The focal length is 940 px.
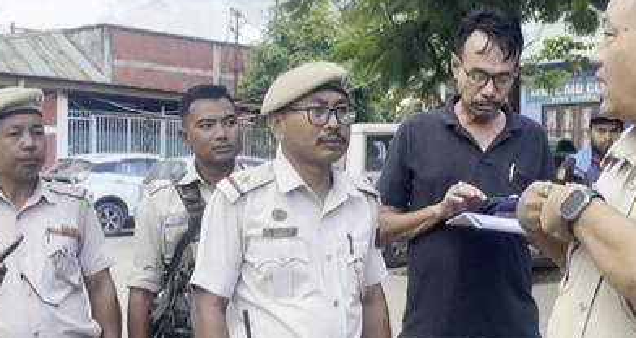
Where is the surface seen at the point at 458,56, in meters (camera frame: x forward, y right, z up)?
(3.26, 0.49, 0.39)

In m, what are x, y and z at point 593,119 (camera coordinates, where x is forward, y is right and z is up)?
(6.76, 2.01, 0.36)

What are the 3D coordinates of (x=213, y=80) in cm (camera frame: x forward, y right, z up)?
(3276, -360, 305)

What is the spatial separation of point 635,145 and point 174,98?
77.0 ft

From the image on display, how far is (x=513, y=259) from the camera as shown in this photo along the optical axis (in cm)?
313

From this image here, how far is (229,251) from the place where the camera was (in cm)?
274

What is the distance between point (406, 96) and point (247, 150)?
51.5ft

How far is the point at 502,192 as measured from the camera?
3.17 metres

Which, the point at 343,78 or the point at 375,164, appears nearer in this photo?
the point at 343,78

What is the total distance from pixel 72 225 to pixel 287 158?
39.0 inches

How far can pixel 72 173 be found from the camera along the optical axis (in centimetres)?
1731

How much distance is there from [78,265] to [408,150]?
1.27 m

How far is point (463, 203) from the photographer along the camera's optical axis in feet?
9.47

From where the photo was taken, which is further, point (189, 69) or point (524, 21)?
point (189, 69)

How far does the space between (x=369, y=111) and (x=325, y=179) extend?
1919cm

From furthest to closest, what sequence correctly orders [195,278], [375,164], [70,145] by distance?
[70,145] > [375,164] > [195,278]

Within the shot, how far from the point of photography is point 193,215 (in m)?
3.47

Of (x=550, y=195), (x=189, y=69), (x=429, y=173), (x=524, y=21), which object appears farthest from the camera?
(x=189, y=69)

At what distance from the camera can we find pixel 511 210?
2819 mm

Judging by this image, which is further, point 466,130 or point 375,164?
point 375,164

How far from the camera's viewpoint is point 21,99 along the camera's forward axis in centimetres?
346

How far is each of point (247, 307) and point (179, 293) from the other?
2.14 feet

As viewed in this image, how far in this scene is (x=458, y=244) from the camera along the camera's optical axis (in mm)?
3108
